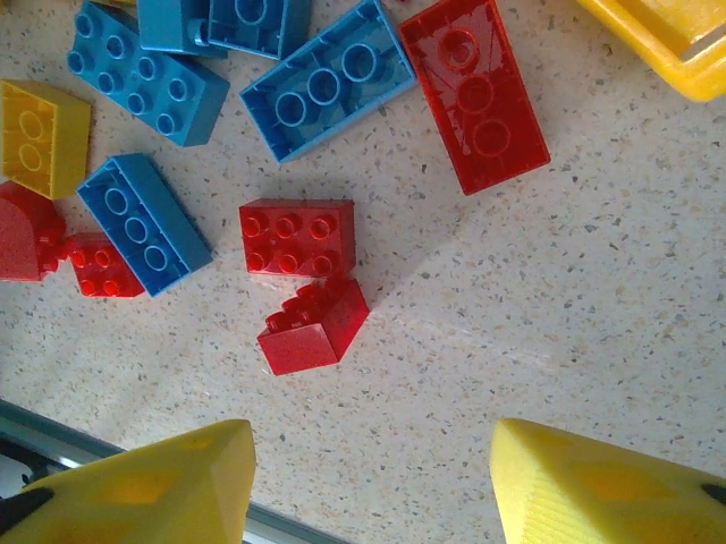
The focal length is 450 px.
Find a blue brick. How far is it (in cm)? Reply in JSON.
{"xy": [137, 210], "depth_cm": 21.6}
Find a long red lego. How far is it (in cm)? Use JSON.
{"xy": [290, 237], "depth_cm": 19.5}
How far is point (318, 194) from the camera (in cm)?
20.5
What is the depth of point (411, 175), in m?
0.191
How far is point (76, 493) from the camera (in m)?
0.063
